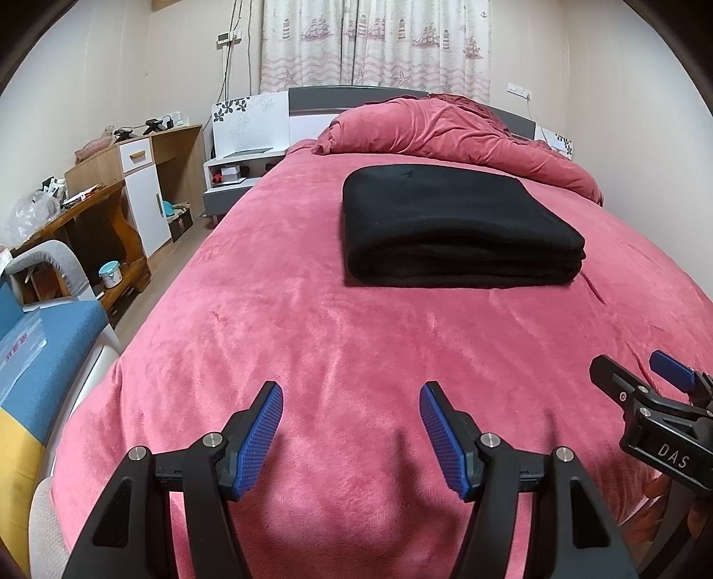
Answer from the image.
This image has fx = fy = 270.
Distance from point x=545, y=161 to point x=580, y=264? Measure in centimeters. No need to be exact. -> It comes to 128 cm.
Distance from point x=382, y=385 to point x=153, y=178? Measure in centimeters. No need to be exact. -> It comes to 169 cm.
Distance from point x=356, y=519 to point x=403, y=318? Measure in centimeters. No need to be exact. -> It comes to 16 cm.
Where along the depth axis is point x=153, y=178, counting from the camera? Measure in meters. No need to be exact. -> The camera is 1.13 m from point x=153, y=178.
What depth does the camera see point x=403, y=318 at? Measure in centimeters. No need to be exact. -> Estimated at 23 cm.
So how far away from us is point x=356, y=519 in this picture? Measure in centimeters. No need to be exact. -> Close to 11 cm.
